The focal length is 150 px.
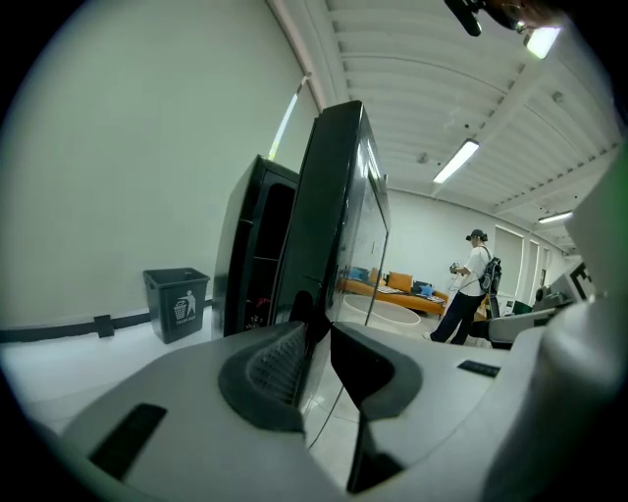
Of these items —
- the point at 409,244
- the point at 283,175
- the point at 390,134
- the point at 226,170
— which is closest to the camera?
the point at 283,175

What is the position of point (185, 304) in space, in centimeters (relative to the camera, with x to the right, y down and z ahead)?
(-56.0, 24.7, 49.3)

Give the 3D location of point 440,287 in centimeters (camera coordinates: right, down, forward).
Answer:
(303.2, 100.0, 295.9)

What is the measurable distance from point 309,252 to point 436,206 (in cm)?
434.3

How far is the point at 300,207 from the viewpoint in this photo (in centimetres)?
11.4

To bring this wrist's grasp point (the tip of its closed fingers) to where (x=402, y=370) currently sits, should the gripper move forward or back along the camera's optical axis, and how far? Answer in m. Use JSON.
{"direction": "back", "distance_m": 0.061}

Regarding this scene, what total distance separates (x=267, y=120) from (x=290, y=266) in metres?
1.224

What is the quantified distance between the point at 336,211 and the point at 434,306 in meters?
3.417

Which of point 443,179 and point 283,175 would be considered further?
point 443,179

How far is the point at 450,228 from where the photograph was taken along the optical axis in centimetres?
294.3

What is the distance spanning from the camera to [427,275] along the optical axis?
10.111 feet

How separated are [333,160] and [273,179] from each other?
152mm

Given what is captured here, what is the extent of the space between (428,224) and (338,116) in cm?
408.3

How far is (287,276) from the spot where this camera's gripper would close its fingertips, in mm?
43

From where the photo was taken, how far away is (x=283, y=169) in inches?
9.10

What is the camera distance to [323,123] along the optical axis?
0.112 m

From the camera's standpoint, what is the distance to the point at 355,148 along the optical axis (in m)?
0.103

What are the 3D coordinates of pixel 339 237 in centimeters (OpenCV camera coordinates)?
(1.6, -0.7, 10.3)

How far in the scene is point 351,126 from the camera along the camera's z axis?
4.06 inches

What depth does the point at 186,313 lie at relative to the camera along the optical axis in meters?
0.501

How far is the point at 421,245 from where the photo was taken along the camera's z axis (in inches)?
124.20

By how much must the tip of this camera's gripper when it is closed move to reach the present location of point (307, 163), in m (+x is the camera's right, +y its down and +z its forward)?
(-0.015, -0.124, 0.005)

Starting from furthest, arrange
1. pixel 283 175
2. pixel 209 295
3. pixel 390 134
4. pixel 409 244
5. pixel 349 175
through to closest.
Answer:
pixel 409 244 → pixel 390 134 → pixel 209 295 → pixel 283 175 → pixel 349 175

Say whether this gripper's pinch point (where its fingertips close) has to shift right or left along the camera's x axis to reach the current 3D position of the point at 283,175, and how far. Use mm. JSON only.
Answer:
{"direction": "left", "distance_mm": 65}

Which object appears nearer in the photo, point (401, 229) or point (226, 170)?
point (226, 170)

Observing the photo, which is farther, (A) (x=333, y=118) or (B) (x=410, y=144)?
(B) (x=410, y=144)

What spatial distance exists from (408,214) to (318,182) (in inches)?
155.63
